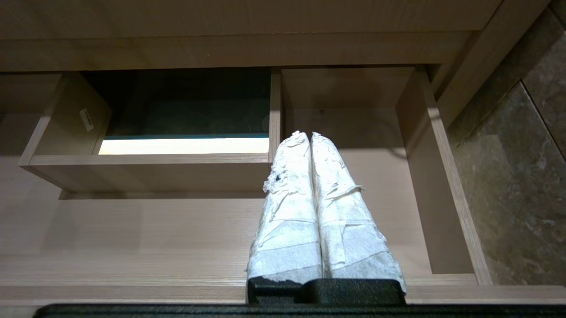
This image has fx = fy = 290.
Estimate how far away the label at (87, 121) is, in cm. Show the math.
True size ≈ 4.5 cm
Edge pixels: (82, 109), (91, 130)
Size in the image = √((91 − 82)² + (130 − 109)²) = 23 px
Depth = focal length × true size ÷ size in the image = 290 × 4.5 ÷ 23 = 56.7 cm
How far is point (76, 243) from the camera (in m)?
0.51
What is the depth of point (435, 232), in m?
0.46
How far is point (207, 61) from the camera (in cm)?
46.8
